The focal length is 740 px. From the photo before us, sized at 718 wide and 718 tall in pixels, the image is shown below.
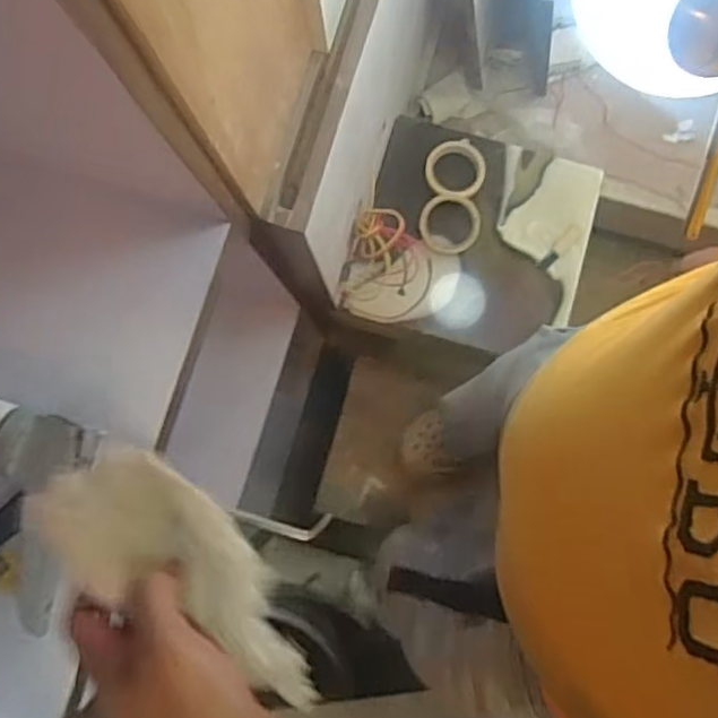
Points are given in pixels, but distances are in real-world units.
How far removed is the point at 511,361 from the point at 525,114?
84.5 cm

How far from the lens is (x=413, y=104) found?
1400 millimetres

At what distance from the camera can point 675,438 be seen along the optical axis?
0.31m

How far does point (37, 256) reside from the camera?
0.66 m

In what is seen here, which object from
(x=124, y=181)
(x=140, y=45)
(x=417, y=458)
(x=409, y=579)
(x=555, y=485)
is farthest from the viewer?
(x=417, y=458)

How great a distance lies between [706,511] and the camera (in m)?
0.28

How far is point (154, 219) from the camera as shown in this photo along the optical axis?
2.077 feet

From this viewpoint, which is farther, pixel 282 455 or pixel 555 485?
pixel 282 455

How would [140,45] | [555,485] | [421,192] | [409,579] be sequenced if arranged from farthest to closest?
1. [421,192]
2. [409,579]
3. [555,485]
4. [140,45]

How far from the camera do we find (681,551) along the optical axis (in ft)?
0.94

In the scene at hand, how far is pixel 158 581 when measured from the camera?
38.4 cm

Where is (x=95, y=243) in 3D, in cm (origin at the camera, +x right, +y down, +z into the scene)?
(-22.8, -10.5, 65.1)

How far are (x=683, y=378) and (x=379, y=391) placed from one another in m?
1.19

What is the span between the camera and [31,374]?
0.68 meters

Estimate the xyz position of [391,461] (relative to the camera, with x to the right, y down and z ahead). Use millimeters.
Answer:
(67, 184, 1456)

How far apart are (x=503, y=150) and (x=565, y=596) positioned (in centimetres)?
99.5

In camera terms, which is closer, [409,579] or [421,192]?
[409,579]

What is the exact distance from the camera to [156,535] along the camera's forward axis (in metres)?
0.42

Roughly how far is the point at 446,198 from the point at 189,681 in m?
0.96

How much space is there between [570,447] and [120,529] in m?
0.24

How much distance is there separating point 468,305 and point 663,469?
906mm

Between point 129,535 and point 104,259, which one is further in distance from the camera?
point 104,259

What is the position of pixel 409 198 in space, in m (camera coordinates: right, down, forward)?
(0.086, -0.271, 1.198)
